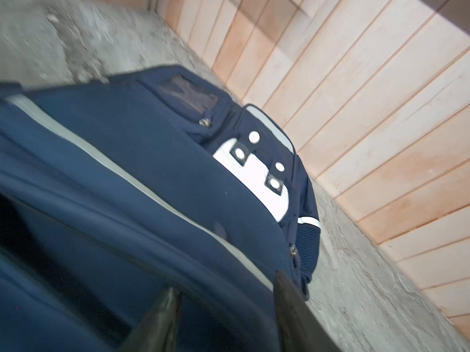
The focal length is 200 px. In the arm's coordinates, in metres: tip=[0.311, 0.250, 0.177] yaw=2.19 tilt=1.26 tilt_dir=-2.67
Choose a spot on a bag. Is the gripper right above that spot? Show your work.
Bag: pixel (125, 186)
Where the gripper would land: (153, 331)
Error right in the picture ~ -0.056 m
Error up in the picture ~ 0.047 m
Picture right, in the arm's axes = (cos(yaw), sin(yaw)) = (cos(2.19), sin(2.19)) = (-0.580, 0.814)
Picture up, in the arm's axes = (-sin(yaw), cos(yaw)) = (-0.814, -0.580)
Move = error right * picture right + error up * picture up = -0.056 * (-0.580, 0.814) + 0.047 * (-0.814, -0.580) = (-0.006, -0.073) m
Target = tip + move = (0.311, 0.250) + (-0.006, -0.073) = (0.305, 0.177) m
Distance to move = sqrt((-0.006)**2 + (-0.073)**2) = 0.073 m
Lined up (within 0.02 m)? 0.073 >= 0.02, so no
